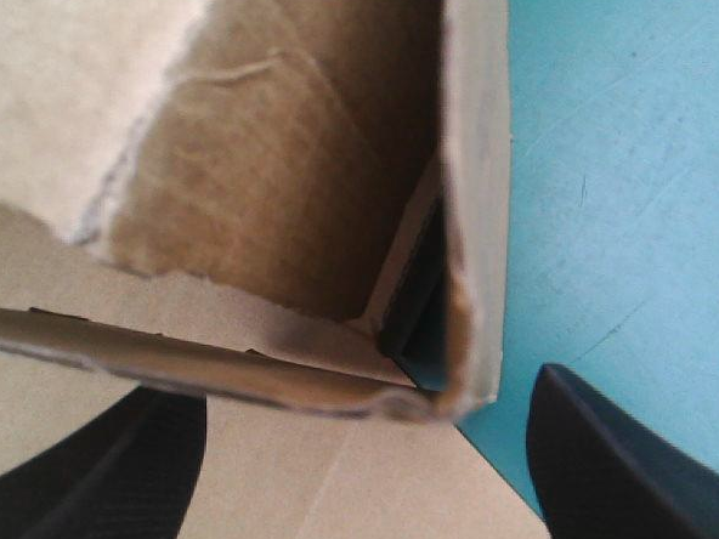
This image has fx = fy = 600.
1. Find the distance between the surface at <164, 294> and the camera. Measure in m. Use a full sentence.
The distance between the lens and the surface at <164, 294> is 0.272 meters.
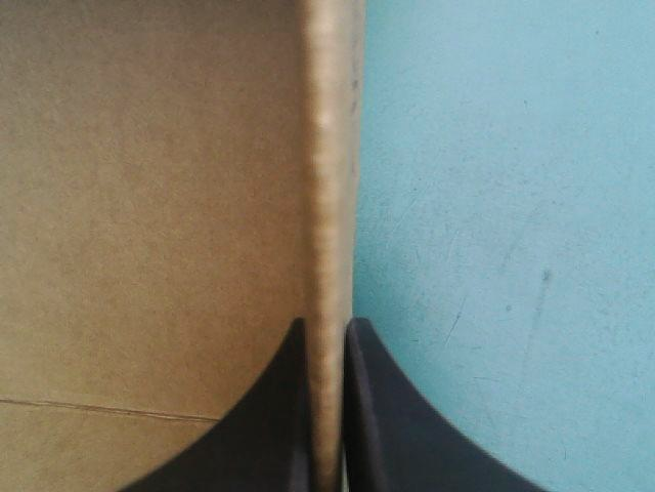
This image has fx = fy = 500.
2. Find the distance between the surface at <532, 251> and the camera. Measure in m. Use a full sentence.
The distance between the lens and the surface at <532, 251> is 0.388 meters.
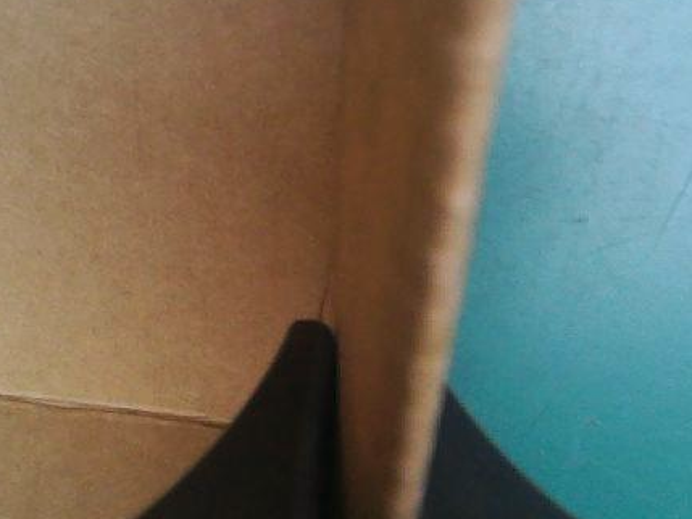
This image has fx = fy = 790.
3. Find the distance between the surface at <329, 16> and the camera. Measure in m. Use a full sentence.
The distance between the lens and the surface at <329, 16> is 0.180 meters.
